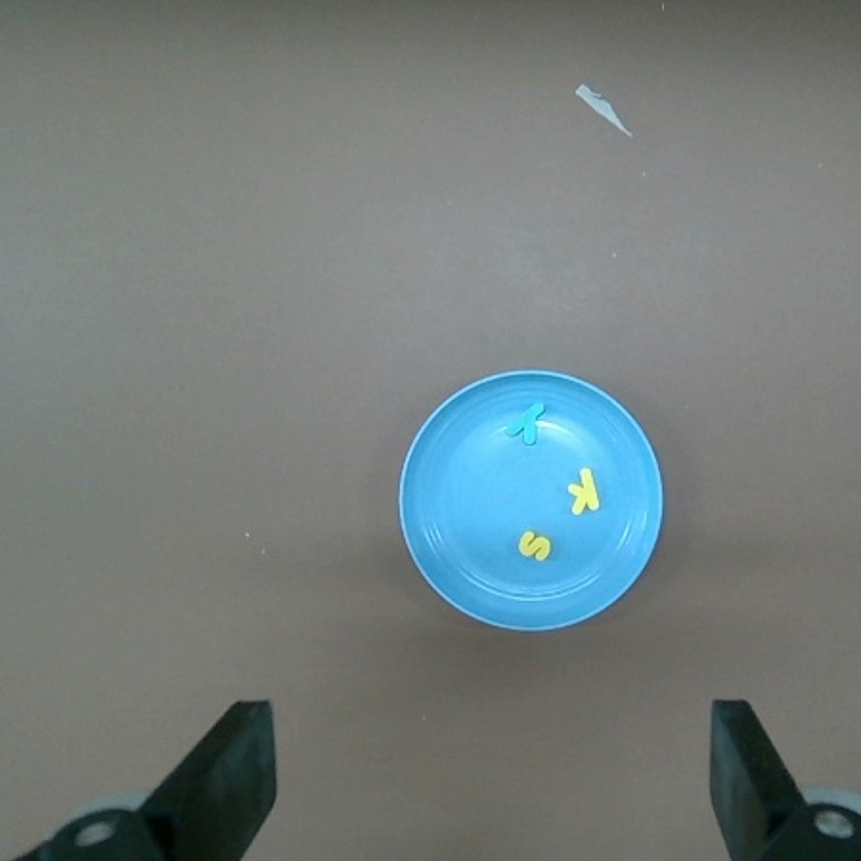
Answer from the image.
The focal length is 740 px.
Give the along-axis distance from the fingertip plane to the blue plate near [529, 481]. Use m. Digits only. 0.412
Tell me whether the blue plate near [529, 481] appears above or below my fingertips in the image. above
